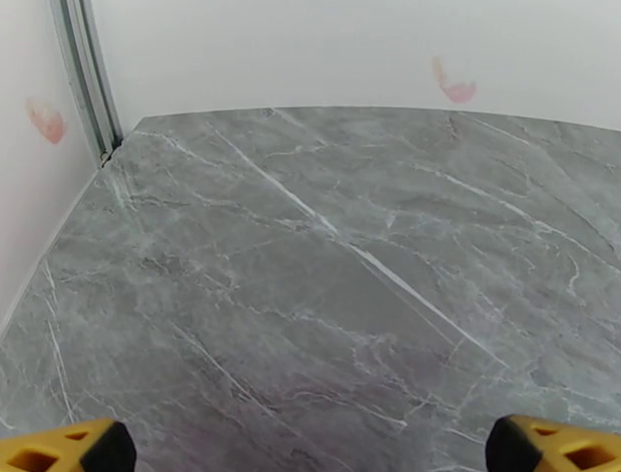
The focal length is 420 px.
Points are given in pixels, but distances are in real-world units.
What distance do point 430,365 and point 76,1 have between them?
1.502 feet

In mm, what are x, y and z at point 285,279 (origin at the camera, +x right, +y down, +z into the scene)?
(-16, 27, 263)

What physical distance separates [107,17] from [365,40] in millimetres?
281

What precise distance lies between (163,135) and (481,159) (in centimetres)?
32.0

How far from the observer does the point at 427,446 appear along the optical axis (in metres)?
0.178

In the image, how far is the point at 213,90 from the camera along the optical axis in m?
0.433

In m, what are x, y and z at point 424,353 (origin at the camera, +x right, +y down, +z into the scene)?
(0.063, 0.064, 0.218)

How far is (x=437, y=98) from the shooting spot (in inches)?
16.76

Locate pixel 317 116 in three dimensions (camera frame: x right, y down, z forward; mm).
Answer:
(8, -125, 426)

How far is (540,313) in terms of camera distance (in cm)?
23.0

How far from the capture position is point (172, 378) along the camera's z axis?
0.212 meters

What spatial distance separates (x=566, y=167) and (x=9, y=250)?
0.528 m

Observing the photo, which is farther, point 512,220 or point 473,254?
point 512,220

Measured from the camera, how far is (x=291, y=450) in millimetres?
181

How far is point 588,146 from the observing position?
1.245 feet

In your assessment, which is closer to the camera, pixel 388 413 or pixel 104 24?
pixel 388 413

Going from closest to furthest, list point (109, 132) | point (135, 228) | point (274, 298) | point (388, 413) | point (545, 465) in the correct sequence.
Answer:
point (545, 465), point (388, 413), point (274, 298), point (135, 228), point (109, 132)

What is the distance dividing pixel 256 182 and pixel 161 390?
190mm

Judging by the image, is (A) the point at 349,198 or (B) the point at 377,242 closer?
(B) the point at 377,242

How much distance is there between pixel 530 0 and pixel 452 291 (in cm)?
32.5

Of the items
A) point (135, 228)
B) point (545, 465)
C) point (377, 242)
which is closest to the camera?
point (545, 465)

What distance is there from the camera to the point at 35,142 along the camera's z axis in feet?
1.084

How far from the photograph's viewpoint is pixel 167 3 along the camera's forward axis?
1.188 feet
